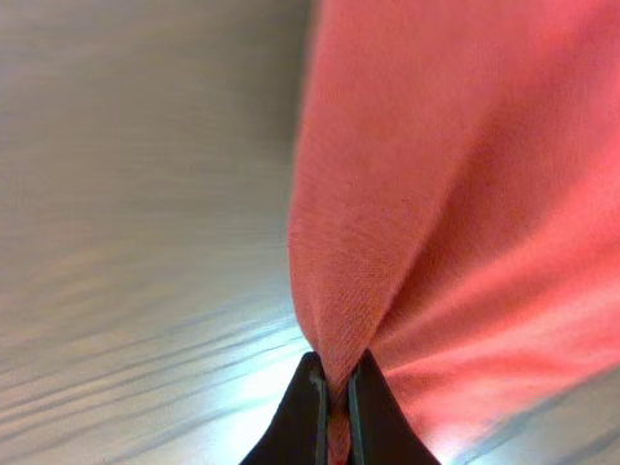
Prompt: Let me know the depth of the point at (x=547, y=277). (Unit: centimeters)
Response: I'd estimate 13.0 centimeters.

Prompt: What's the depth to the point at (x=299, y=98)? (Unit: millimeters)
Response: The point at (x=299, y=98) sits about 146 millimeters away.

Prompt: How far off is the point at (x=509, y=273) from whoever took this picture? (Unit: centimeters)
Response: That's 13.0 centimeters.

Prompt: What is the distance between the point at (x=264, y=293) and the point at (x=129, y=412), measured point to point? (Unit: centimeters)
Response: ~8.1 centimeters

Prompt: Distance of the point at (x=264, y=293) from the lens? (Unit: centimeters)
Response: Depth: 16.2 centimeters.

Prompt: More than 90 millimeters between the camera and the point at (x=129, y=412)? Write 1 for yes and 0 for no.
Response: 1

